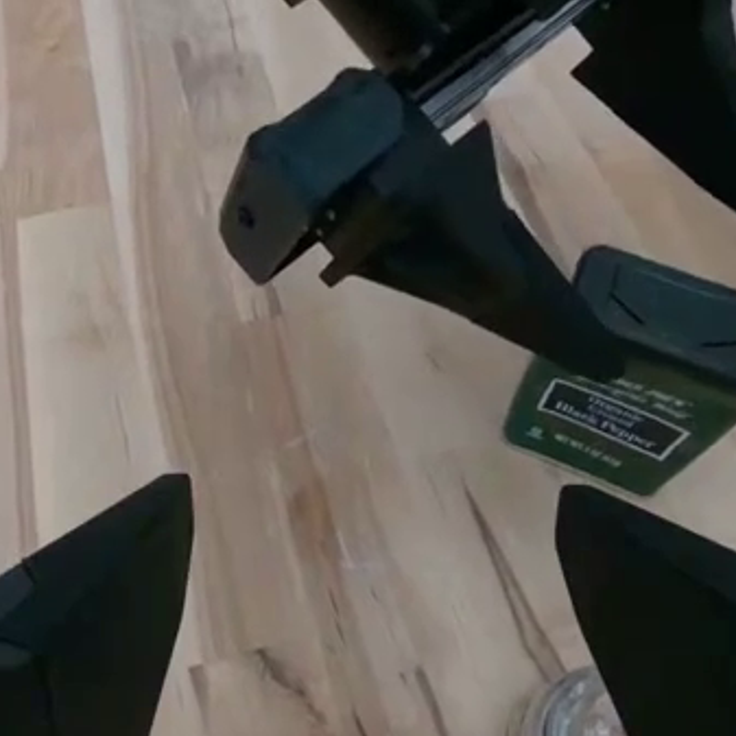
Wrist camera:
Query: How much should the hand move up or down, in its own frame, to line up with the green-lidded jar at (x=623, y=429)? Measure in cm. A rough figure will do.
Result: 3 cm down
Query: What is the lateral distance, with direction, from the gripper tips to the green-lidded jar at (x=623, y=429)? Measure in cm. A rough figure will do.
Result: 9 cm right
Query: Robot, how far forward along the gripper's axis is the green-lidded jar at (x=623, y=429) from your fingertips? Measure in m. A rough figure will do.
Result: 0.11 m
